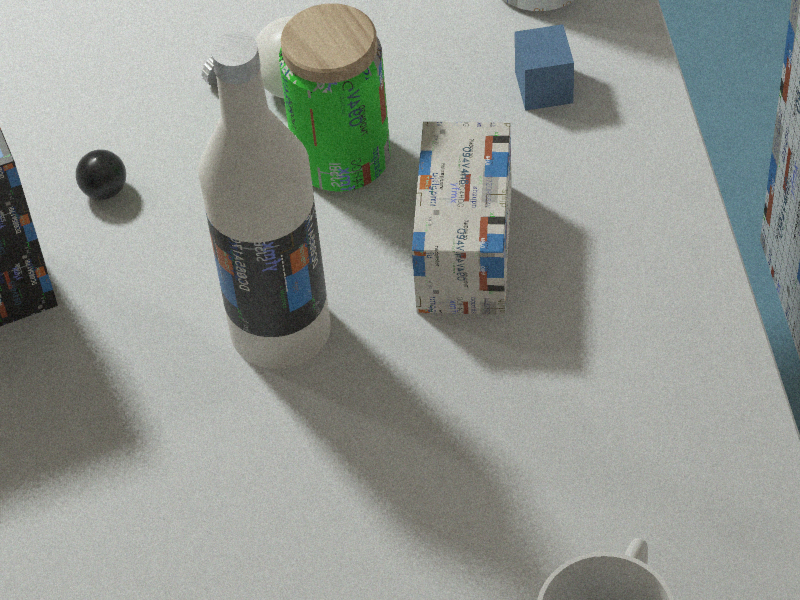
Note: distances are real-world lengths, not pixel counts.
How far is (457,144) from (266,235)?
0.212m

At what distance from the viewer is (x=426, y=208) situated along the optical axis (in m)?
1.565

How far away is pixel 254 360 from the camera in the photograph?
5.173 ft

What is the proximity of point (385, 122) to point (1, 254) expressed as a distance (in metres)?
0.313

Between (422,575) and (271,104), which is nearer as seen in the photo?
(422,575)

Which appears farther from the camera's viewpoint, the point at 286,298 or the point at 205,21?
the point at 205,21

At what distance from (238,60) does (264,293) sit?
0.690 feet

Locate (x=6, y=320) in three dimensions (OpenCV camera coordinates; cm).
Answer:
(-29.8, 1.6, 161.2)

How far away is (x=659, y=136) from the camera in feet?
5.563

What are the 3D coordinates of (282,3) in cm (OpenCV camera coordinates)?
(-10.0, -25.2, 180.8)

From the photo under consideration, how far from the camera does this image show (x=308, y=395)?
1.562 meters

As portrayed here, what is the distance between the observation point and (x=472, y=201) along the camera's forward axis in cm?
156.7

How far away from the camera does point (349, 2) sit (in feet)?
5.920

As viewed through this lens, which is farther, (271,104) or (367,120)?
(271,104)

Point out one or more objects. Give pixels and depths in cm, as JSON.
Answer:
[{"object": "bottle", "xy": [262, 219], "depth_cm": 144.0}, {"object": "block", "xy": [544, 67], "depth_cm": 168.3}]

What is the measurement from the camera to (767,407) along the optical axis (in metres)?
1.535

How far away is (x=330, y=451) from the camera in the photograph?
153.2 centimetres

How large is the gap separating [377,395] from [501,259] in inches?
5.31
